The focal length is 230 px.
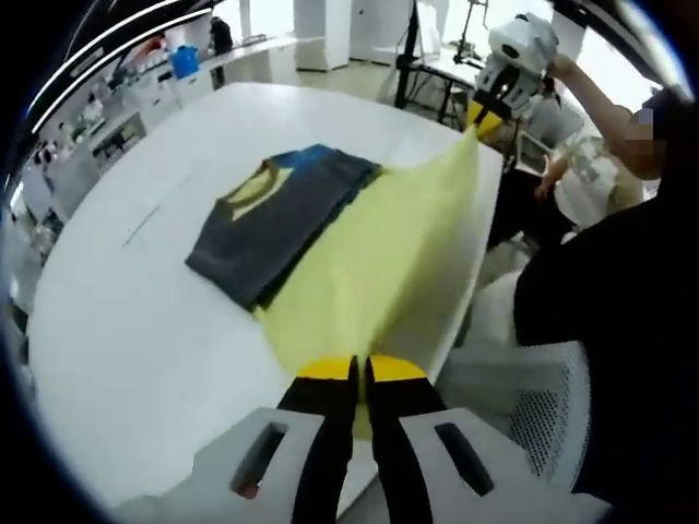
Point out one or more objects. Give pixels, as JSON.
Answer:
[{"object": "yellow garment", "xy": [377, 274]}, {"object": "white table", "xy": [131, 326]}]

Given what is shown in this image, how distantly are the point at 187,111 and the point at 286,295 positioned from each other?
954 millimetres

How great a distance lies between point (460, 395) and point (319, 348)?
0.545 ft

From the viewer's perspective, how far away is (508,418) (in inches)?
5.56

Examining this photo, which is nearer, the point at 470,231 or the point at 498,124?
the point at 498,124

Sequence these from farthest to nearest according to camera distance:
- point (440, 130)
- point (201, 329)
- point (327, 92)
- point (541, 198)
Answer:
1. point (541, 198)
2. point (327, 92)
3. point (440, 130)
4. point (201, 329)

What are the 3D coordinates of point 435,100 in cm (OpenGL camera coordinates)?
(84.3, 173.0, -205.1)

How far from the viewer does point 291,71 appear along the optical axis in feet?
7.416

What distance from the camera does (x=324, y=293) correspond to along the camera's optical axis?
25.5 centimetres

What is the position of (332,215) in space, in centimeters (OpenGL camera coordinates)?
(-3.8, 5.9, -32.6)

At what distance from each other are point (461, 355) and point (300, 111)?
0.654m

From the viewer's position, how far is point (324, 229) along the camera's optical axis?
31.2cm

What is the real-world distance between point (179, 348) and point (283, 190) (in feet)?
0.944

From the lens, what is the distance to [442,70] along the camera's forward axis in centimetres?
48.7

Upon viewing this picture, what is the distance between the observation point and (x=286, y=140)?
44.6 centimetres

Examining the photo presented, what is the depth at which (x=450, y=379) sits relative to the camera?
23.2 centimetres

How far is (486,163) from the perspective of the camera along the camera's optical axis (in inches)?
17.95

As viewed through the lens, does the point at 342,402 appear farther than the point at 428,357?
No
